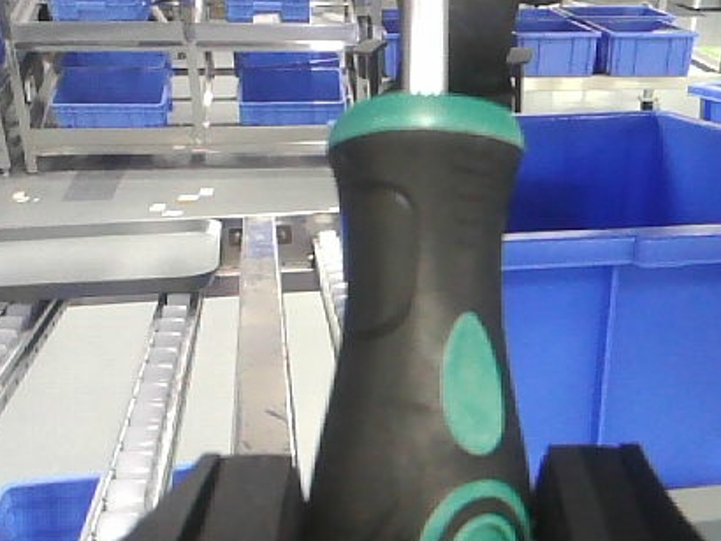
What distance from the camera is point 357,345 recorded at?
0.106 meters

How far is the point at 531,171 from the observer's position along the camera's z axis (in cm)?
86.7

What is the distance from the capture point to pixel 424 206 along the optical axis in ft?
0.349

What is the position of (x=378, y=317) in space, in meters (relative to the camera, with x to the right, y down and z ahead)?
(0.002, 0.006, 0.106)

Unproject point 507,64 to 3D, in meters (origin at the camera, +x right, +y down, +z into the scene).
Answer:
(0.485, -0.681, 2.859)

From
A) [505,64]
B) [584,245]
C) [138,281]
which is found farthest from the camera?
[505,64]

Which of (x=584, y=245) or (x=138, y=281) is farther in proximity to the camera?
(x=138, y=281)

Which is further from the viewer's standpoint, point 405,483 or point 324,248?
point 324,248

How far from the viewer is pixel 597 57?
11.093 feet

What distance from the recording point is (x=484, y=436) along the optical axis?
0.334 feet

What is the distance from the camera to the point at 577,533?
0.093 meters

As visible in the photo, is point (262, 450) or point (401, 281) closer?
point (401, 281)

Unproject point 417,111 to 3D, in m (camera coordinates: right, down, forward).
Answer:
(0.007, -0.020, 0.107)

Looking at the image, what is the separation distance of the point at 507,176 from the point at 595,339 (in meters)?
0.353

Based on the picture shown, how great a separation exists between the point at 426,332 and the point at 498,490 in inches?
0.80

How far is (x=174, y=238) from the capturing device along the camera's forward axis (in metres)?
1.050

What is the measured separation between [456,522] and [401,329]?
23 millimetres

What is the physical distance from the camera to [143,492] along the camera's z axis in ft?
1.741

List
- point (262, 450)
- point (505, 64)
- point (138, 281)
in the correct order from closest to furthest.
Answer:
point (262, 450) → point (138, 281) → point (505, 64)

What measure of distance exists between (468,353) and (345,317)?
0.017m

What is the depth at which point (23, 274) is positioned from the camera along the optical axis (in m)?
0.933

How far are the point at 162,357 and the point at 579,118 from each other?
1.510 feet

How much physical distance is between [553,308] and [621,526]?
352mm
